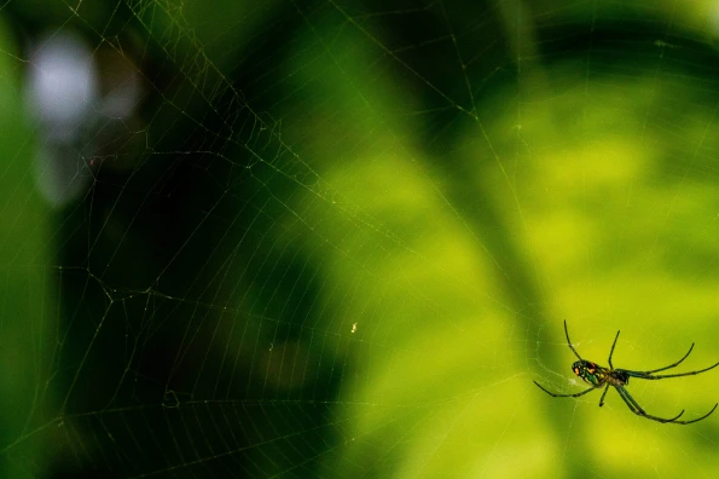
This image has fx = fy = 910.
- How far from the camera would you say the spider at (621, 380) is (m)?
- 0.122 metres
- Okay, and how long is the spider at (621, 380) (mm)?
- 24 millimetres
